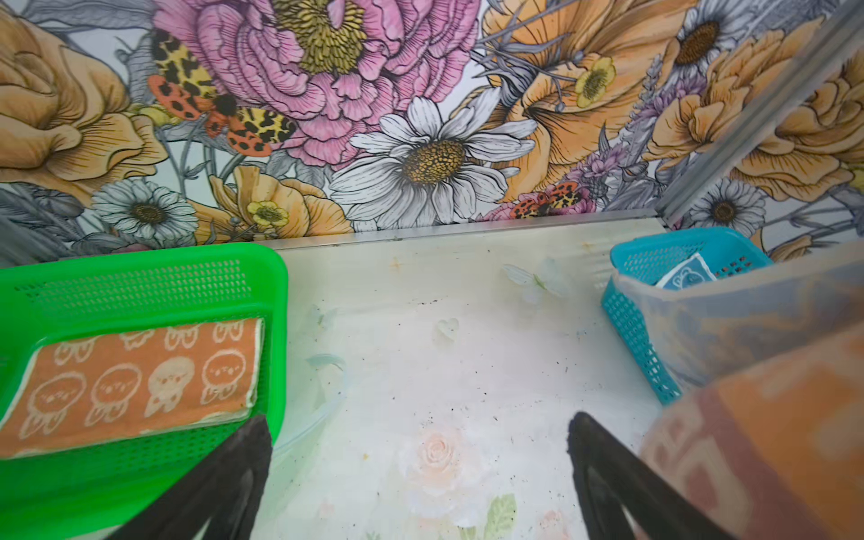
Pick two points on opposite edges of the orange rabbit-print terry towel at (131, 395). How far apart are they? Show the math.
Real size ~ 13.1 cm
Edges: (121, 333), (139, 436)
Size in pixels = sqrt((139 - 121)**2 + (436 - 333)**2) = 105 px
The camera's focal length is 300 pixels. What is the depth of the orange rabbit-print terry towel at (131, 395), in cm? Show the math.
Distance = focal length * real size / size in pixels = 300 * 13.1 / 105 = 37.4 cm
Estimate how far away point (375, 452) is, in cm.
36.9
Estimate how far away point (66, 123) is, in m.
0.357
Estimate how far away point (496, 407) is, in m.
0.411
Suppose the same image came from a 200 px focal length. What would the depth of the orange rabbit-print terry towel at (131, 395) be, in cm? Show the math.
Distance = focal length * real size / size in pixels = 200 * 13.1 / 105 = 25.0 cm
